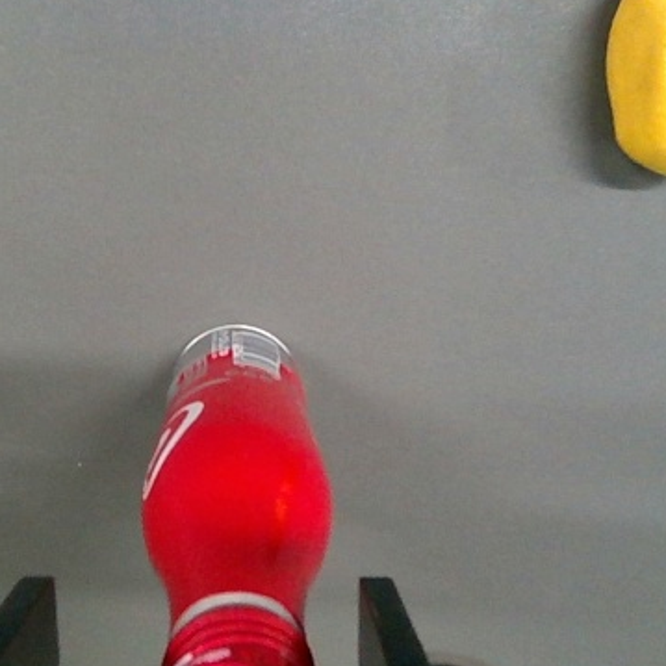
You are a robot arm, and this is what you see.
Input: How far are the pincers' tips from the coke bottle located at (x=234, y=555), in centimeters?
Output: 1.7cm
